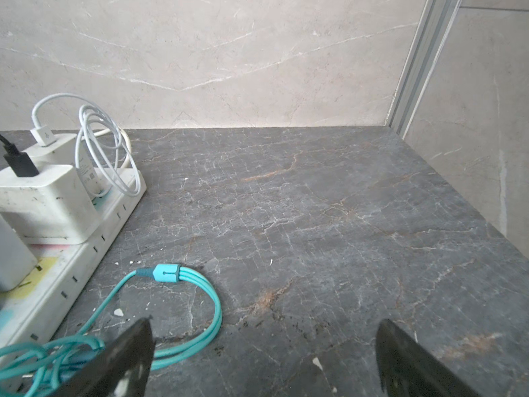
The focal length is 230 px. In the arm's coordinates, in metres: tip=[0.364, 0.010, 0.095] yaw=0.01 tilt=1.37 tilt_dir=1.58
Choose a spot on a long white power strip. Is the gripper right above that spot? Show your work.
Long white power strip: pixel (72, 276)
Where the gripper would land: (267, 392)
Gap right in the picture ≈ -0.160 m
Gap up in the picture ≈ 0.063 m
Picture right, in the arm's axes = (cos(yaw), sin(yaw)) = (cos(0.01), sin(0.01)) = (1.000, 0.010)
Picture up, in the arm's axes = (-sin(yaw), cos(yaw)) = (-0.010, 1.000)
Move = gap right × picture right + gap up × picture up = -0.160 × (1.000, 0.010) + 0.063 × (-0.010, 1.000) = (-0.161, 0.061) m
Target = tip + move = (0.364, 0.010) + (-0.161, 0.061) = (0.203, 0.071) m
Length of the move = √((-0.161)² + 0.061²) = 0.172 m
Lined up (within 0.02 m)? 0.172 ≥ 0.02, so no
